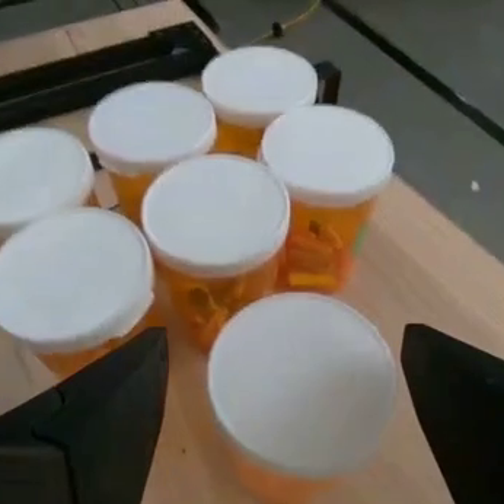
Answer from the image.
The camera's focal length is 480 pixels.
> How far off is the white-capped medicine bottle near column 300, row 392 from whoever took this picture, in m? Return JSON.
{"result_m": 0.109}
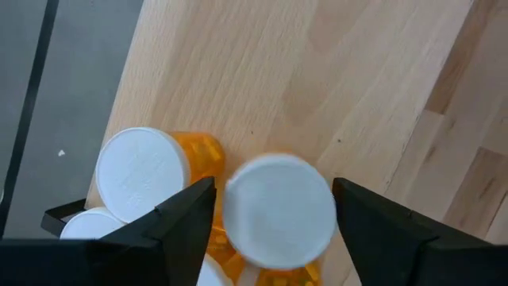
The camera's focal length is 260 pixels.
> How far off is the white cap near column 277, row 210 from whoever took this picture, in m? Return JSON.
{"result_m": 0.091}
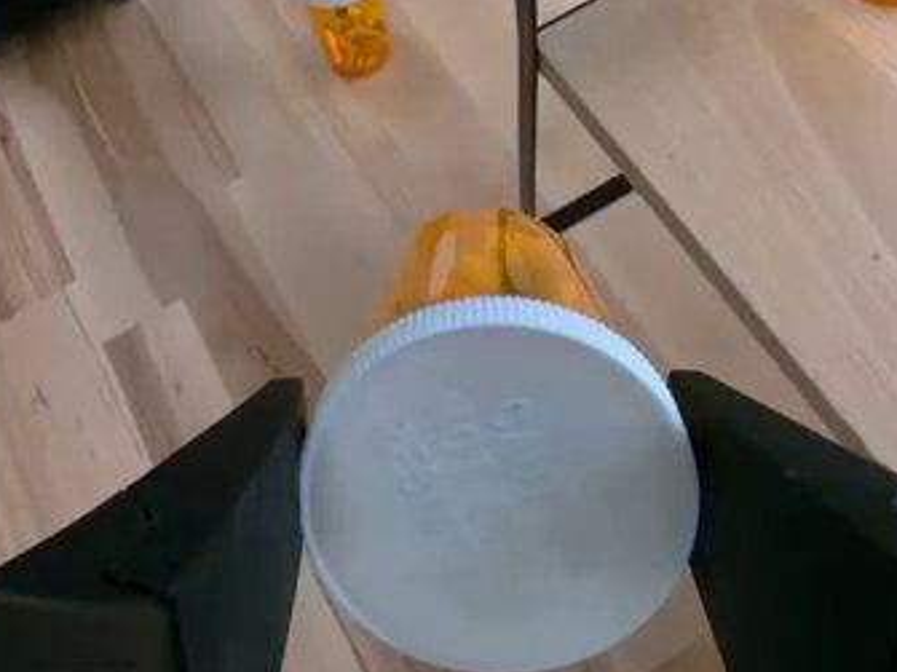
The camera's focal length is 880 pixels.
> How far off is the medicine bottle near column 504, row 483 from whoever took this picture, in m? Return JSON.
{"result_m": 0.093}
